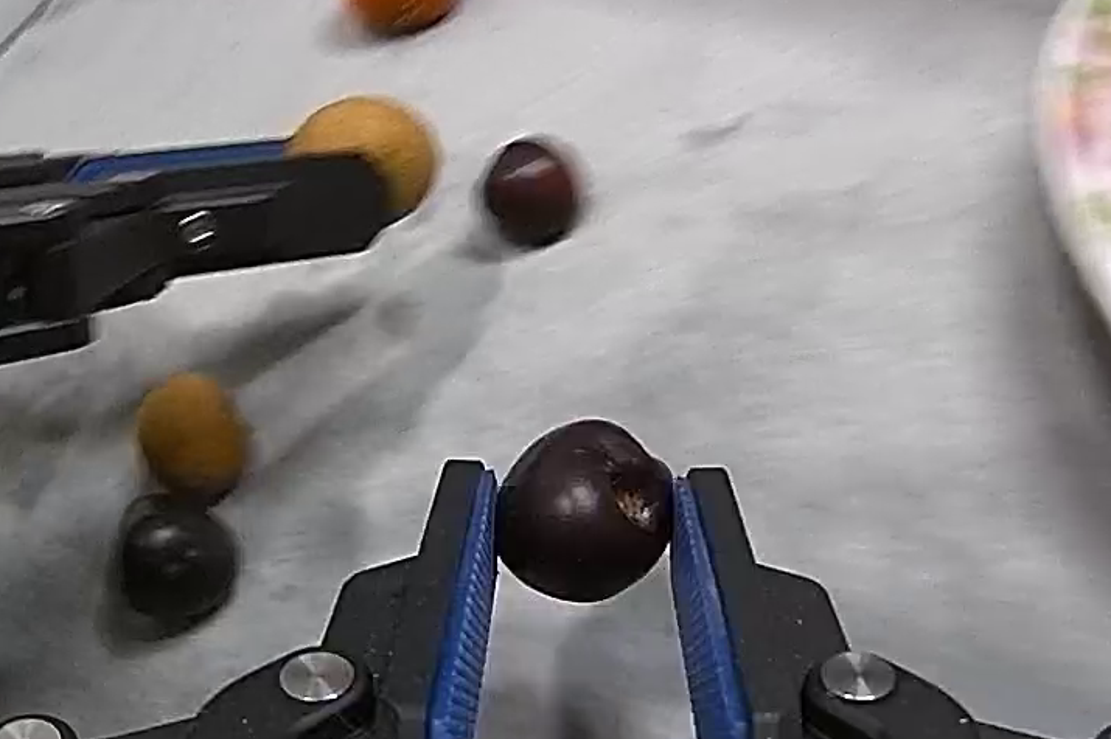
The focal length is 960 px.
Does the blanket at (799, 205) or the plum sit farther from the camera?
The blanket.
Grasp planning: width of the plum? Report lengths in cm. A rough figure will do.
2 centimeters.
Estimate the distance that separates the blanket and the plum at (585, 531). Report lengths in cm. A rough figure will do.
11 centimeters.
